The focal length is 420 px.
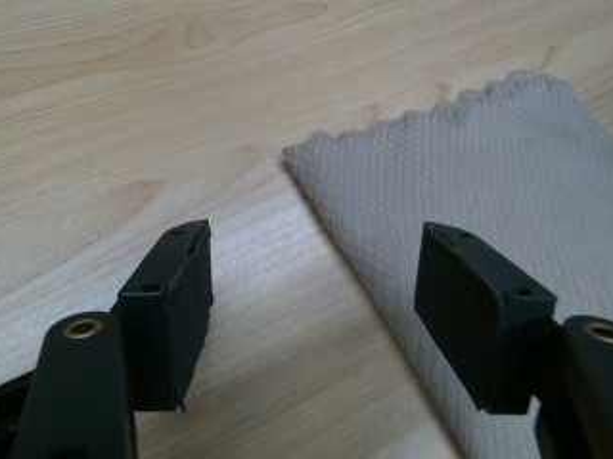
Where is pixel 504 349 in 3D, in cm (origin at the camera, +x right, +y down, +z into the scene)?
(3.2, 2.0, 7.1)

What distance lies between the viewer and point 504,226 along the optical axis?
14.3 cm

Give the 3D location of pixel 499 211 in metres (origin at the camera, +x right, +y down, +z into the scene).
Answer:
(0.065, -0.006, 0.146)

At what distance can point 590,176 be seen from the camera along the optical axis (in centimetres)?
16.1

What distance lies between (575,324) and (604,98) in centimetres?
15.9

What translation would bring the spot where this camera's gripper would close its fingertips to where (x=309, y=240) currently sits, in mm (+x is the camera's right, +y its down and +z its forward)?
(0, -4, 13)

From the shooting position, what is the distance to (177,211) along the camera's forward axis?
123 millimetres

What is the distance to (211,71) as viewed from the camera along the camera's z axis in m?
0.15

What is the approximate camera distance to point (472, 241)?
0.289 ft

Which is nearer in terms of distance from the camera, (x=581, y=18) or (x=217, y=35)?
(x=217, y=35)

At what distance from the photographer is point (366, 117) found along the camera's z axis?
0.506 feet

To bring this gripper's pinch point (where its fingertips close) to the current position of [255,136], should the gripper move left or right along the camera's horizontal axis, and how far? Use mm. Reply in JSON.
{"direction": "left", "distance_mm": 18}

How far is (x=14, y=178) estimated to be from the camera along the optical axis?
4.60 inches

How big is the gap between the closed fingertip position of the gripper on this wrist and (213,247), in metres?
0.03

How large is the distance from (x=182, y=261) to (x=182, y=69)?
0.323 feet

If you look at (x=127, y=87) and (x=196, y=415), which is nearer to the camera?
(x=196, y=415)

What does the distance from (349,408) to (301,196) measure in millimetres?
64

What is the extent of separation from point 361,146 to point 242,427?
0.318 ft

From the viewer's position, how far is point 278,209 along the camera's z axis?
0.13 m

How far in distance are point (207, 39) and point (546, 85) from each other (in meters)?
0.14

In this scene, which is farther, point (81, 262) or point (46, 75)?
point (46, 75)

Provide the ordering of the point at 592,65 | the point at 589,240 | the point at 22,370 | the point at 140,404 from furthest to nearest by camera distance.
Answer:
the point at 592,65
the point at 589,240
the point at 22,370
the point at 140,404

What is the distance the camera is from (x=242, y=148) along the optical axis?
138 millimetres

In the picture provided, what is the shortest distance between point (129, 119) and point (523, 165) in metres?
0.14

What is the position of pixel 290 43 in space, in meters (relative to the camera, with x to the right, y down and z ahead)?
(-0.007, -0.074, 0.164)

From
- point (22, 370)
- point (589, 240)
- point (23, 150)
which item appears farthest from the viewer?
point (589, 240)

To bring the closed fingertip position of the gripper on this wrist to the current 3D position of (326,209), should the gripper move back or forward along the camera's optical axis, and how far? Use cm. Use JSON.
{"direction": "forward", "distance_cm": 1.9}
